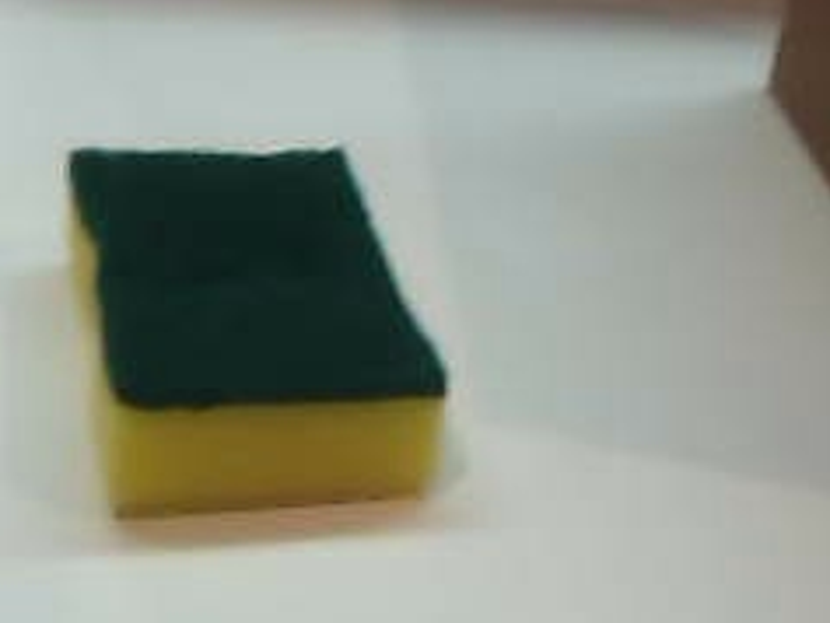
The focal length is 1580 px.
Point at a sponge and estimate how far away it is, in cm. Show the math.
Pixel: (267, 365)
Edge pixels: (100, 334), (408, 313)
Size in pixels = sqrt((408 - 100)^2 + (334 - 313)^2) = 309 px
Actual size ≈ 6.6 cm
Distance = focal length * actual size / size in pixels = 1580 * 6.6 / 309 = 33.7 cm
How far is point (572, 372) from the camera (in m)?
0.386
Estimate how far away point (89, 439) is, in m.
0.344
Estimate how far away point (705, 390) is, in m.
0.387
